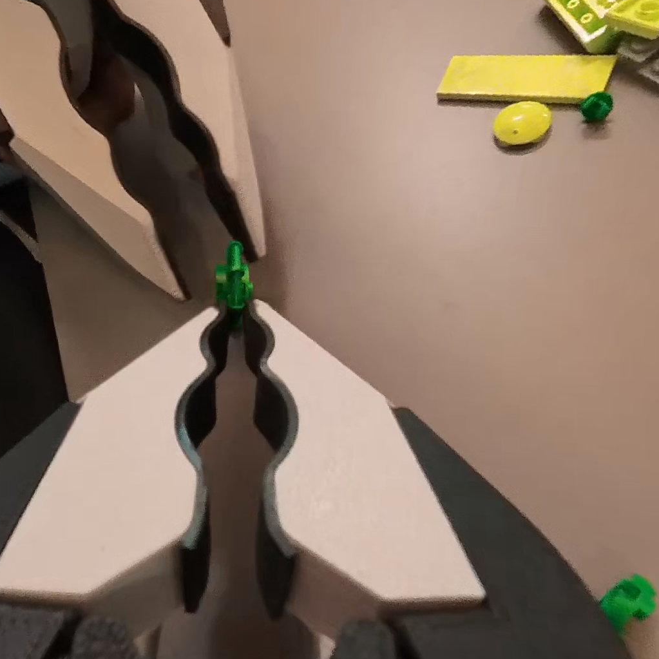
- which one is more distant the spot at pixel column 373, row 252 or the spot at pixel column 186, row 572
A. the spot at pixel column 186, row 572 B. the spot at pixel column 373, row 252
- B
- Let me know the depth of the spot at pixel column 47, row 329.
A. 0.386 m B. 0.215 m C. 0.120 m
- B
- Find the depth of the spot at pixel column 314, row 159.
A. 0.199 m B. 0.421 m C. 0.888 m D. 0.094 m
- A
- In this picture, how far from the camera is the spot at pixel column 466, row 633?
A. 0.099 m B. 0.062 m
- B
